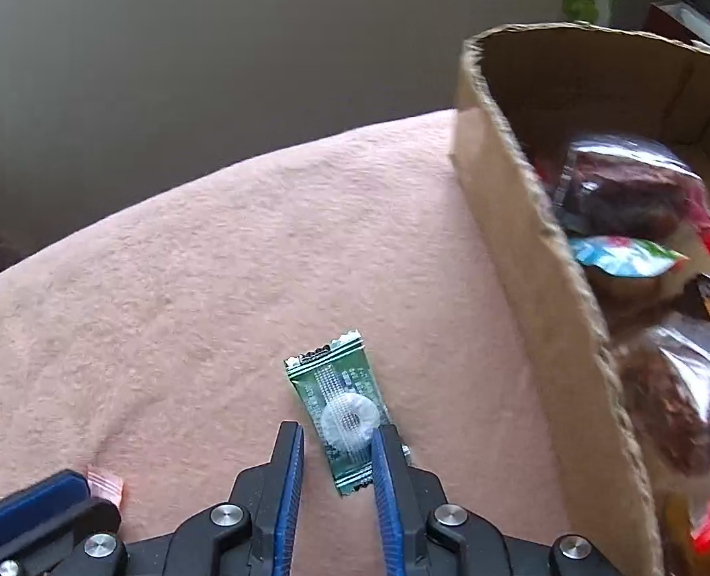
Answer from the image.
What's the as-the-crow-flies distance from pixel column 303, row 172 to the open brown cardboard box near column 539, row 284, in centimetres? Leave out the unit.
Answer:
11.0
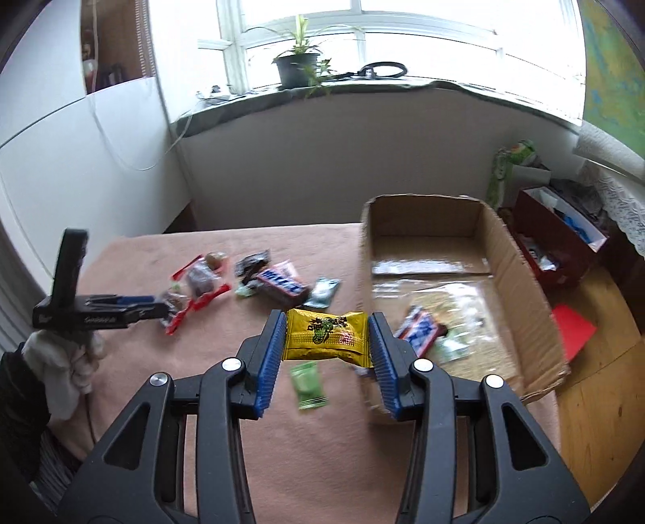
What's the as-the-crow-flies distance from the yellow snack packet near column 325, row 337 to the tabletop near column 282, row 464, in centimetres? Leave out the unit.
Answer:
14.1
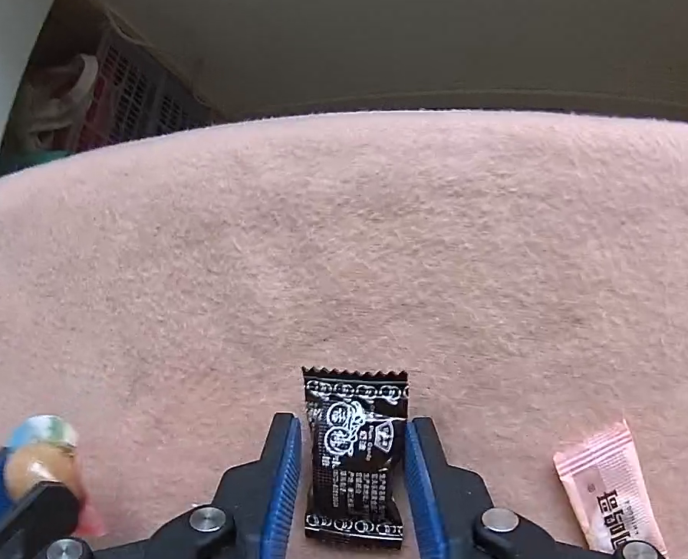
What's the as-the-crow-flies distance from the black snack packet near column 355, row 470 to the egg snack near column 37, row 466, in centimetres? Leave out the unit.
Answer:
9.6
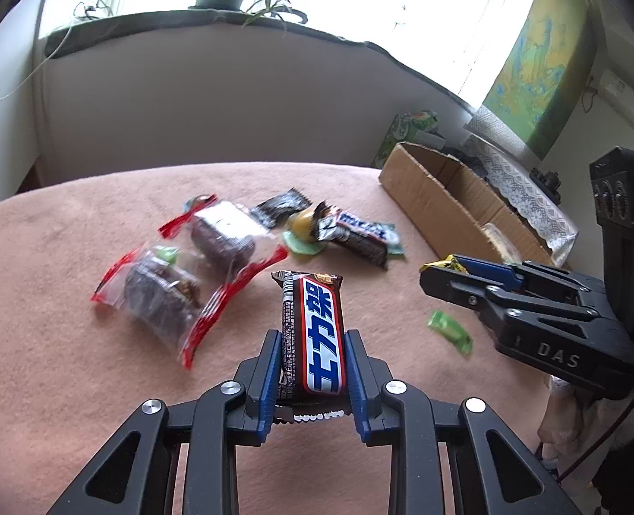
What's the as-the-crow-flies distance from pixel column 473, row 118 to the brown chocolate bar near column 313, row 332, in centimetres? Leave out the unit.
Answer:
125.4
